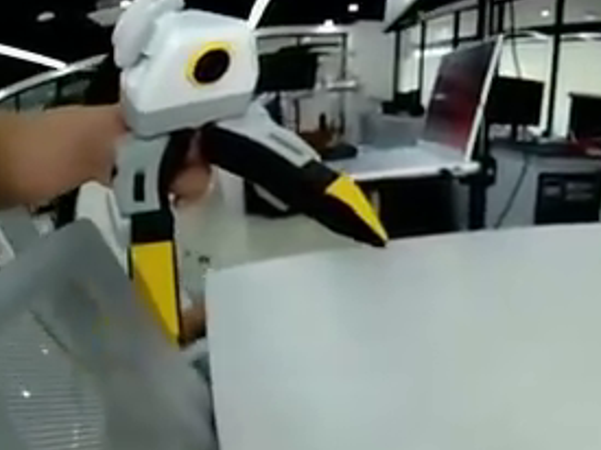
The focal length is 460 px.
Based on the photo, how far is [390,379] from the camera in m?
0.371

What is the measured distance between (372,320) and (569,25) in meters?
3.906

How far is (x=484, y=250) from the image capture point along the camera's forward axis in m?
0.667

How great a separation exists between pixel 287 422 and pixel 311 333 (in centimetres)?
14.0

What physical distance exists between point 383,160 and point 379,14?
4.662 m

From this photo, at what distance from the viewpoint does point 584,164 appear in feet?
6.190

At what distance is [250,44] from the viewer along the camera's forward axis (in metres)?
0.256

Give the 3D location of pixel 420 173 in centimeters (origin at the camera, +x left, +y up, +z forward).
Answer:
(-19.3, 8.8, 74.6)

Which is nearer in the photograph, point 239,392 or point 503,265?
point 239,392

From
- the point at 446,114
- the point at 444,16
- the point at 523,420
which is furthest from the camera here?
the point at 444,16

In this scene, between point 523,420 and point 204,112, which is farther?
point 523,420

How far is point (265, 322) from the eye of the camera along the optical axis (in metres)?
0.505

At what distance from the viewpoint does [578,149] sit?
2.044m

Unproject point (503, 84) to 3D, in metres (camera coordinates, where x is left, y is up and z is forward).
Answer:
(-1.092, 0.876, 2.433)

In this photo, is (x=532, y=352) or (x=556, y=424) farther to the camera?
(x=532, y=352)

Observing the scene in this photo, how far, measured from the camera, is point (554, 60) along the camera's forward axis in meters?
3.425

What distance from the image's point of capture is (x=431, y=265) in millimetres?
620

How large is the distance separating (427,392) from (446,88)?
29.10 inches

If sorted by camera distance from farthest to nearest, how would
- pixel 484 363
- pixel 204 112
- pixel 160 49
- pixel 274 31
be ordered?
1. pixel 274 31
2. pixel 484 363
3. pixel 204 112
4. pixel 160 49

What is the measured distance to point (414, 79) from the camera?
16.766 ft

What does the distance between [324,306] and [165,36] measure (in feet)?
1.215

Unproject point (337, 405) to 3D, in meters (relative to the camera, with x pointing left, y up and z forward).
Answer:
(-0.026, -0.142, 0.346)

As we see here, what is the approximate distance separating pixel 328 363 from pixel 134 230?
236 mm
